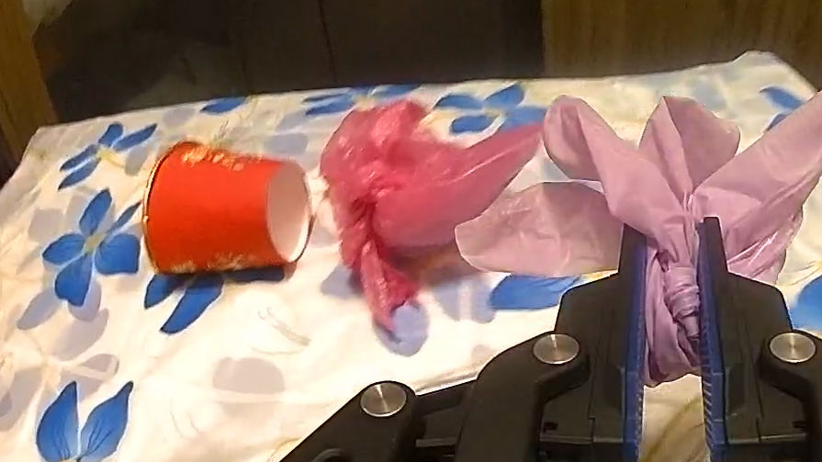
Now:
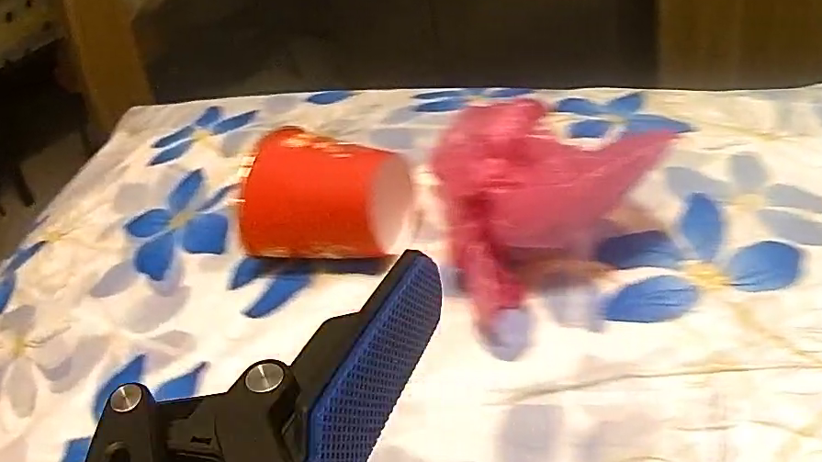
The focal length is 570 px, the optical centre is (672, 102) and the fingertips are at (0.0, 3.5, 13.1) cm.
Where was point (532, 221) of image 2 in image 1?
[416, 220]
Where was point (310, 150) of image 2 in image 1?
[208, 163]
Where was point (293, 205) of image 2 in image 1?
[196, 219]
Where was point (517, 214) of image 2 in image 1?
[401, 214]
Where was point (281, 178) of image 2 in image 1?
[183, 194]
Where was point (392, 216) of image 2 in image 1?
[289, 222]
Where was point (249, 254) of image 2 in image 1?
[159, 272]
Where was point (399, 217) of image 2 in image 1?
[296, 223]
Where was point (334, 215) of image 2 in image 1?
[235, 226]
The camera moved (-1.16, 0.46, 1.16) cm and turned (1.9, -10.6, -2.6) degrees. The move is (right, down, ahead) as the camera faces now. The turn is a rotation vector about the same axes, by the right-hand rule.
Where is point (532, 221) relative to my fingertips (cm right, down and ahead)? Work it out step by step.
Same point in image 1: (416, 220)
Lens distortion: too large to triangulate
Depth ≈ 22.9 cm
Right of the camera ≈ -5.8 cm
Down from the camera ≈ 5.0 cm
From the fingertips = (right, down, depth) - fingertips = (-5.8, 5.0, 22.9) - (0.0, 3.5, 13.1) = (-5.8, 1.5, 9.8) cm
Between the fingers? no
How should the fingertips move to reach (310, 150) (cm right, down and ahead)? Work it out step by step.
Same point in image 1: (208, 163)
Lens distortion: too large to triangulate
Depth ≈ 24.6 cm
Right of the camera ≈ -18.3 cm
Down from the camera ≈ 2.4 cm
From the fingertips = (right, down, depth) - fingertips = (-18.3, 2.4, 24.6) - (0.0, 3.5, 13.1) = (-18.3, -1.1, 11.5) cm
Between the fingers? no
